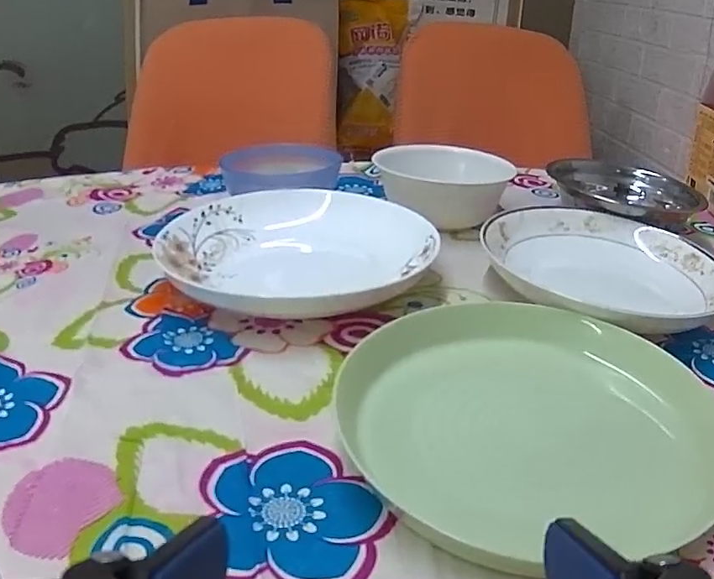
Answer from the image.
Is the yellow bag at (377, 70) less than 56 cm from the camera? no
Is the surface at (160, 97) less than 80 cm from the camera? no
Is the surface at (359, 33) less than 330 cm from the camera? yes
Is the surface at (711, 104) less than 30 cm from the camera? no
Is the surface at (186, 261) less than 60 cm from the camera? yes
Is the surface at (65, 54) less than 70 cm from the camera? no
